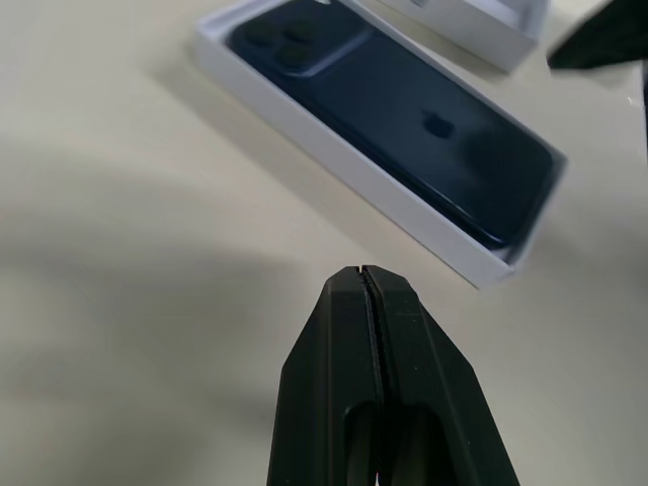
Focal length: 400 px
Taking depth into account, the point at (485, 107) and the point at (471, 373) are 17.0 cm apart.
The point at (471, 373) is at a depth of 6.5 cm.
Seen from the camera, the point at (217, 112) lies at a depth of 16.8 cm.
